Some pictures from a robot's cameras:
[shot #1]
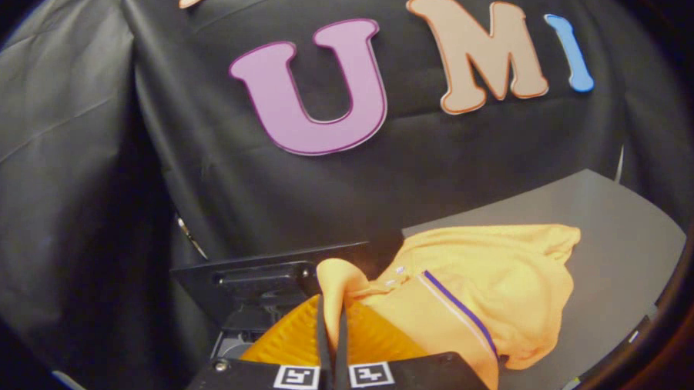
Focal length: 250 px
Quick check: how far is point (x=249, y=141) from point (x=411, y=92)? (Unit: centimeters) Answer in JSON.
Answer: {"value_cm": 34.3}
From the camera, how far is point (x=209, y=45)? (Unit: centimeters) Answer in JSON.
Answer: {"value_cm": 36.7}
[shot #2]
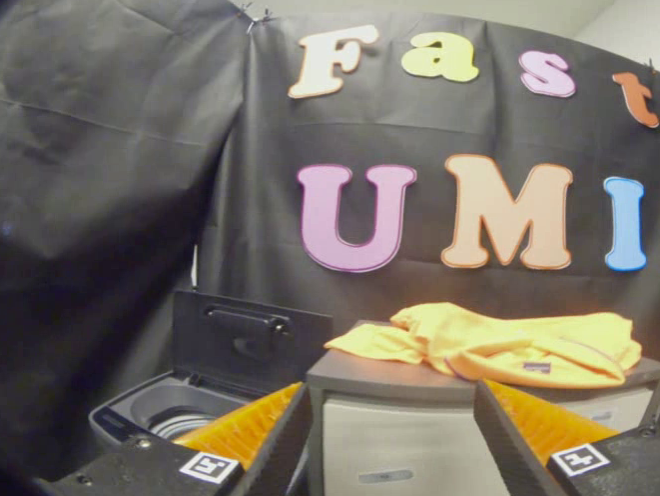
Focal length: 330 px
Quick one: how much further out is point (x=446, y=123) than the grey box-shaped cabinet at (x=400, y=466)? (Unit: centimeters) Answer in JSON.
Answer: {"value_cm": 48.2}
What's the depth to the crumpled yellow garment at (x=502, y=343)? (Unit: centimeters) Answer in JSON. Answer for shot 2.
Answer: {"value_cm": 23.4}
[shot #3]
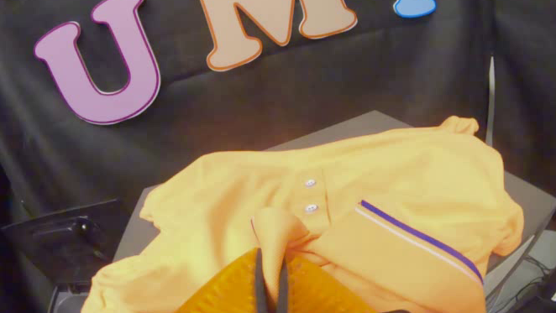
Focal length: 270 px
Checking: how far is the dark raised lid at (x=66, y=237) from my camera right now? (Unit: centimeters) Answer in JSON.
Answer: {"value_cm": 34.8}
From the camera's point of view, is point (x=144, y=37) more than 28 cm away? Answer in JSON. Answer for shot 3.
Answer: {"value": true}
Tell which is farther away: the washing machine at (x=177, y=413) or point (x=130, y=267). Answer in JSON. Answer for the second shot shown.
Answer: {"value": "point (x=130, y=267)"}
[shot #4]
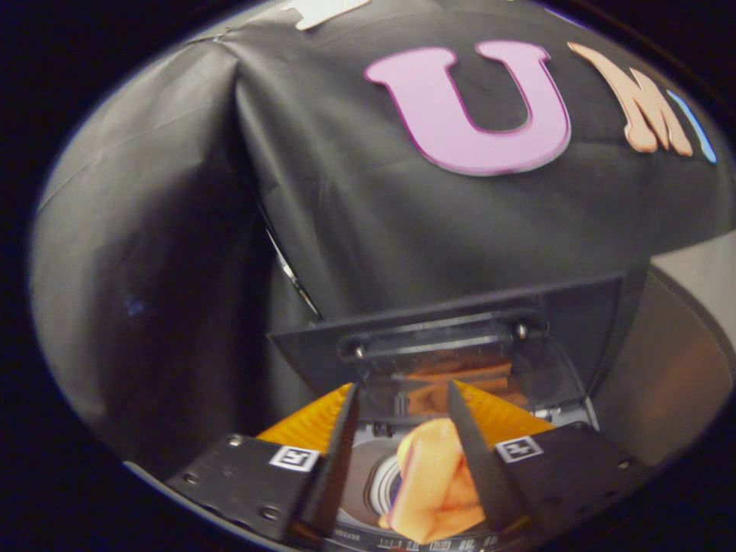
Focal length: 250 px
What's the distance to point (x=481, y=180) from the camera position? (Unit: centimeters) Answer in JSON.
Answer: {"value_cm": 32.7}
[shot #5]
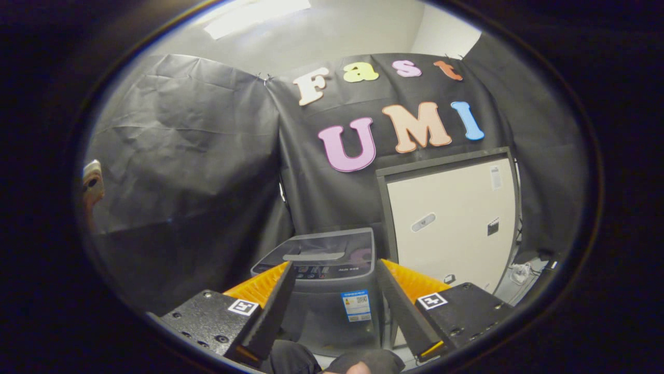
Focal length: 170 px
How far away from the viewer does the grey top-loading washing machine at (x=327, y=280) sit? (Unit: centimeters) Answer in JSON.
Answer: {"value_cm": 33.3}
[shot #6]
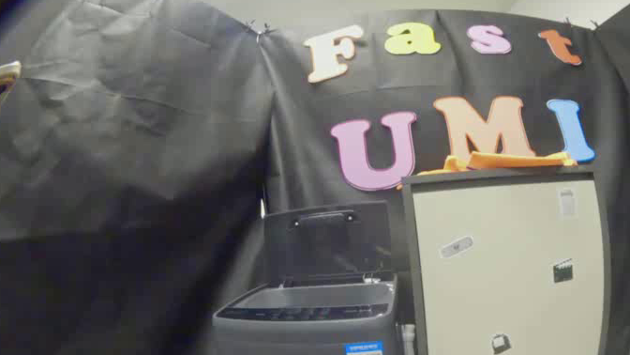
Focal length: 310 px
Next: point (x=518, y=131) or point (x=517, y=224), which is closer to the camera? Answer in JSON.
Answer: {"value": "point (x=517, y=224)"}
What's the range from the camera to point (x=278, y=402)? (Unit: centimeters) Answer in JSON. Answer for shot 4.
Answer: {"value_cm": 36.7}
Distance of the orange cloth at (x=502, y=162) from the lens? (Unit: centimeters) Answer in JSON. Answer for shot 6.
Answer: {"value_cm": 43.0}
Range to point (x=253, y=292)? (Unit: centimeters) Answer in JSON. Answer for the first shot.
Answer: {"value_cm": 35.0}
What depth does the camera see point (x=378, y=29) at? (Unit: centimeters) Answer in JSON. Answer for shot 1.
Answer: {"value_cm": 37.0}
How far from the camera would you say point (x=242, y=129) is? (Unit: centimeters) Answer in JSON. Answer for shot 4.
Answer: {"value_cm": 30.6}
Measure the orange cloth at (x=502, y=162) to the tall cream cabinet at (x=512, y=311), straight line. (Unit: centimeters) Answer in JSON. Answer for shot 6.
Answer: {"value_cm": 28.5}
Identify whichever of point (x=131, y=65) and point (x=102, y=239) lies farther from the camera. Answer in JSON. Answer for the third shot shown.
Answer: {"value": "point (x=131, y=65)"}
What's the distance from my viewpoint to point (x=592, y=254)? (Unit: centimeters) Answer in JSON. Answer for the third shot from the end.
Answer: {"value_cm": 30.9}
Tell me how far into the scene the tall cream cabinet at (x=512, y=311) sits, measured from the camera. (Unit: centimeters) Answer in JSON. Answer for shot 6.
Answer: {"value_cm": 37.2}
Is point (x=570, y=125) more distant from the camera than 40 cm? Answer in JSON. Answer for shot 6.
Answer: {"value": true}
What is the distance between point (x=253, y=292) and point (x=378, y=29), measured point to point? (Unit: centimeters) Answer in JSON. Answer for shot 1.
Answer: {"value_cm": 56.8}
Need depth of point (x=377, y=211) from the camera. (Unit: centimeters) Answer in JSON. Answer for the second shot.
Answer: {"value_cm": 73.9}
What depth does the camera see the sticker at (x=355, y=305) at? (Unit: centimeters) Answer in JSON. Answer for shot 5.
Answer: {"value_cm": 27.5}
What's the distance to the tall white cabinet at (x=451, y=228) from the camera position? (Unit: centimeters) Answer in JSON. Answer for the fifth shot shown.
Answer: {"value_cm": 25.3}
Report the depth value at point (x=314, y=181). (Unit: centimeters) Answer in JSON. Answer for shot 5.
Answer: {"value_cm": 82.2}
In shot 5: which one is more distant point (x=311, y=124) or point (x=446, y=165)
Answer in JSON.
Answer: {"value": "point (x=311, y=124)"}
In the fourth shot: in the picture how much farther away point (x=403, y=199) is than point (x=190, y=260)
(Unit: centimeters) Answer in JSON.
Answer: {"value_cm": 11.7}
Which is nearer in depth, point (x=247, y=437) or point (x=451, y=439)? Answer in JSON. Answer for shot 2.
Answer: {"value": "point (x=247, y=437)"}
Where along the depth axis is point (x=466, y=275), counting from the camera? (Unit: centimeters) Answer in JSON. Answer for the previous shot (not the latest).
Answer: {"value_cm": 24.5}
